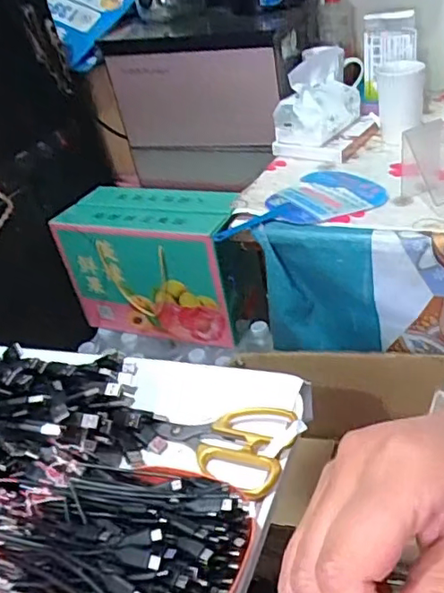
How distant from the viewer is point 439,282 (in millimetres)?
708

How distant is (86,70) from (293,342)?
650 mm

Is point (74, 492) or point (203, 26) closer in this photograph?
point (74, 492)

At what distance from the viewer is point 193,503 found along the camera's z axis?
38.9 cm

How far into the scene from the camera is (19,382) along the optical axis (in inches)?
19.63

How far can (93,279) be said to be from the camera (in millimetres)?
1112

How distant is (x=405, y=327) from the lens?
78.3 cm

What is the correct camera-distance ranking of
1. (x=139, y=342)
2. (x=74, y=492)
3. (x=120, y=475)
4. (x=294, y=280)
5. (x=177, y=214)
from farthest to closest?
(x=139, y=342) > (x=177, y=214) > (x=294, y=280) > (x=120, y=475) > (x=74, y=492)

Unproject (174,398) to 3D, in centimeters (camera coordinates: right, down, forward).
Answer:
(-4.9, 10.8, 62.2)

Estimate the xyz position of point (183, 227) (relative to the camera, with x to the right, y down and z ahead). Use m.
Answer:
(-0.060, -0.117, 0.977)

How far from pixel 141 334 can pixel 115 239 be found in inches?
8.62

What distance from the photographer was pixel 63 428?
47.6 centimetres

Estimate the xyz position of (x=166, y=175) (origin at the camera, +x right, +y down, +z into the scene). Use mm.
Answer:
(-102, -236, 1134)

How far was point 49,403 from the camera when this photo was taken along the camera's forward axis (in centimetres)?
48.8

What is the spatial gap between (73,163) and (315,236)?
0.567m

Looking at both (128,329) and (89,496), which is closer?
(89,496)

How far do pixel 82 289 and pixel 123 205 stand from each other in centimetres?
18.4

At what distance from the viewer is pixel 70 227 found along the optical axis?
3.479 feet

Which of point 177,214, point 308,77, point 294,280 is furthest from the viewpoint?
point 177,214

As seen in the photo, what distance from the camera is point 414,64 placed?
3.018ft

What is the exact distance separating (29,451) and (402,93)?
83.7cm

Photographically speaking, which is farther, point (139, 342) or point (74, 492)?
point (139, 342)

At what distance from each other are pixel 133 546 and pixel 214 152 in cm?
80.8
